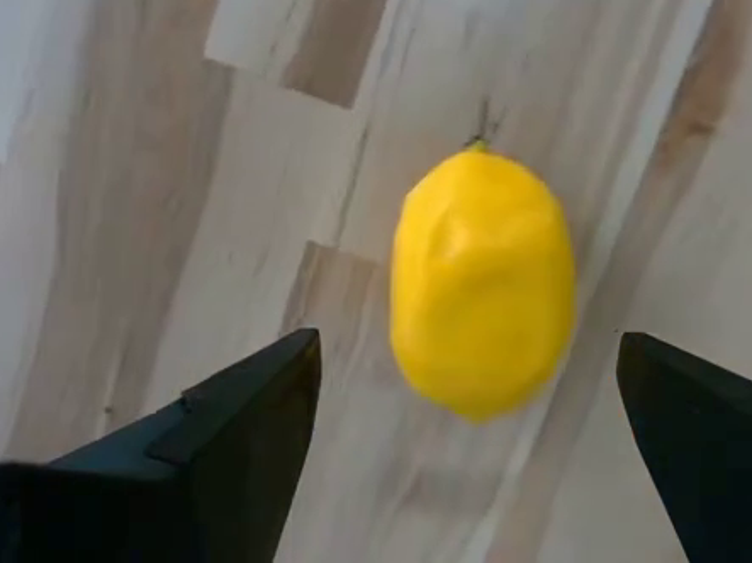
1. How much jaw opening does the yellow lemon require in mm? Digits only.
44
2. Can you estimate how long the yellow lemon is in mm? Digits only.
79
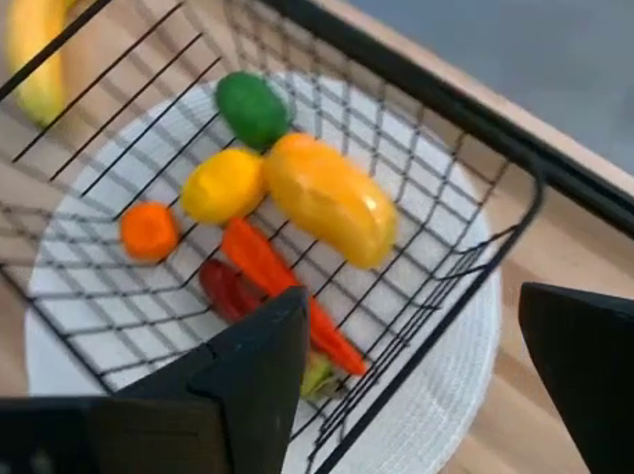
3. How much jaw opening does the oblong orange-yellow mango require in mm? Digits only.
59
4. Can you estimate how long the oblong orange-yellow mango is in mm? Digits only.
110
